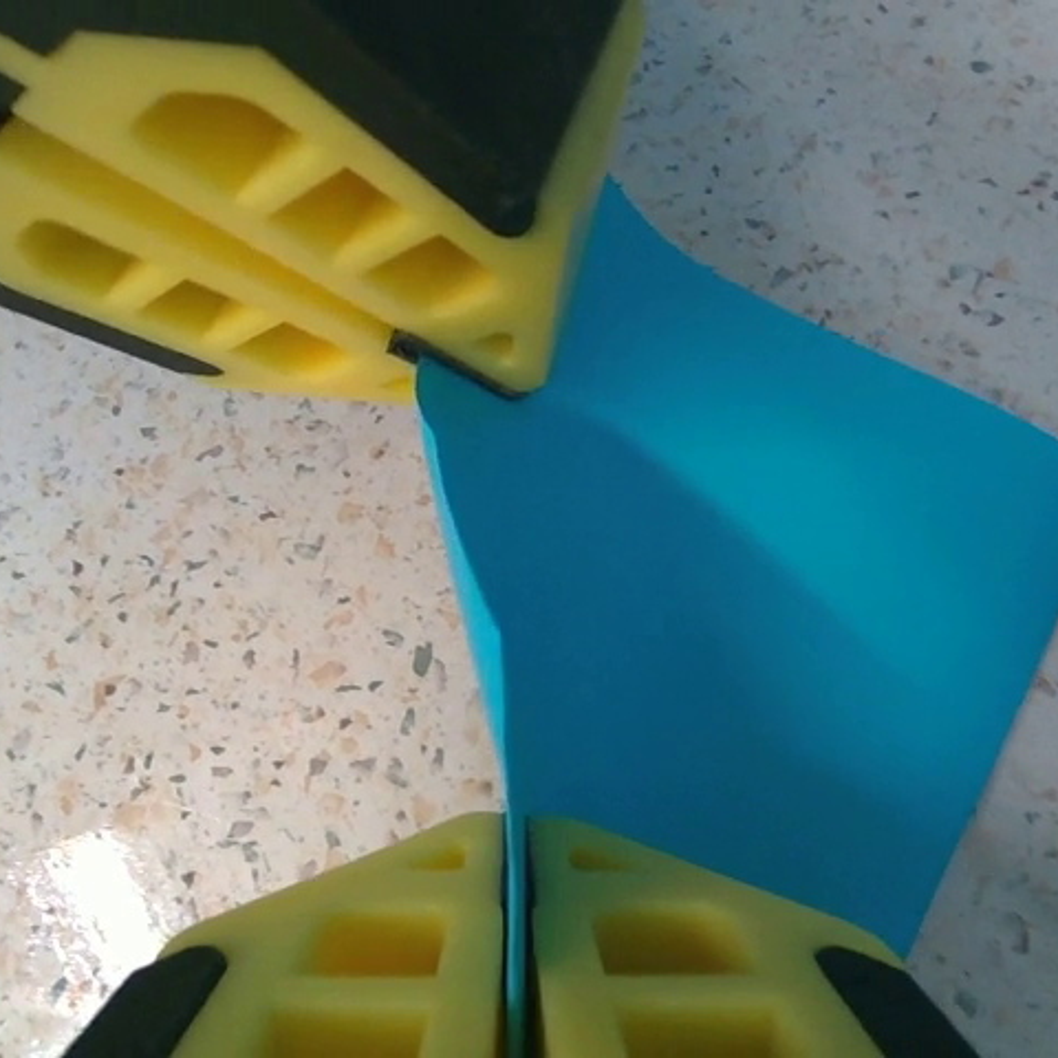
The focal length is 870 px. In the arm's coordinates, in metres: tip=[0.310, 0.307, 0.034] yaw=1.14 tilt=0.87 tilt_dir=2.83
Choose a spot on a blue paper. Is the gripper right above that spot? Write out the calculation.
Blue paper: pixel (768, 567)
Where the gripper would land: (542, 868)
Error right in the picture ≈ 0.034 m
Error up in the picture ≈ 0.040 m
Picture right, in the arm's axes = (cos(yaw), sin(yaw)) = (cos(1.14), sin(1.14)) = (0.418, 0.909)
Picture up, in the arm's axes = (-sin(yaw), cos(yaw)) = (-0.909, 0.418)
Move = error right · picture right + error up · picture up = 0.034 · (0.418, 0.909) + 0.040 · (-0.909, 0.418) = (-0.022, 0.048) m
Goal = tip + move = (0.310, 0.307) + (-0.022, 0.048) = (0.288, 0.355) m
Length of the move = √((-0.022)² + 0.048²) = 0.053 m
Lined up (within 0.02 m)? 0.053 ≥ 0.02, so no
